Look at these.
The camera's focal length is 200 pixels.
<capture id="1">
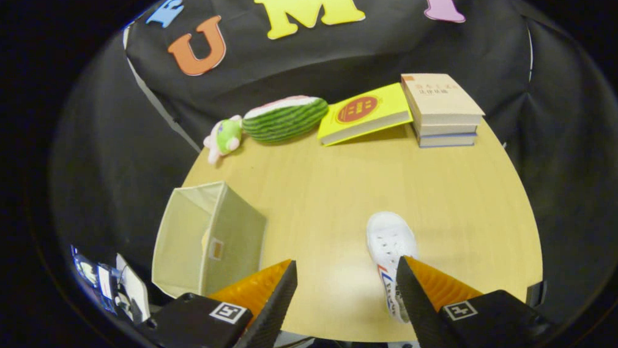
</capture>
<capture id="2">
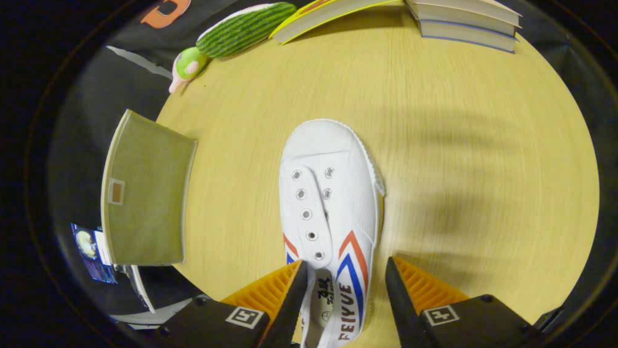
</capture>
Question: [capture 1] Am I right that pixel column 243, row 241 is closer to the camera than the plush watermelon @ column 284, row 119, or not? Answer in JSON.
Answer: {"answer": true}

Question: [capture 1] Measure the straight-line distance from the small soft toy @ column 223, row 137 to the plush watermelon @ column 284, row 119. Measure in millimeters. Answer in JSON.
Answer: {"answer_mm": 260}

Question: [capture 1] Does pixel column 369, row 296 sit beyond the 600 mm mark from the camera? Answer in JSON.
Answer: {"answer": false}

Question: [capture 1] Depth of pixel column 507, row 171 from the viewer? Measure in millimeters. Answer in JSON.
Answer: {"answer_mm": 312}

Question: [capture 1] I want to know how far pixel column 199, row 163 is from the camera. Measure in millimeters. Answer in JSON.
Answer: {"answer_mm": 785}

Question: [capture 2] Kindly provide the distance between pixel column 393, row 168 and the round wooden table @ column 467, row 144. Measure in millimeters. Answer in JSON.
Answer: {"answer_mm": 88}

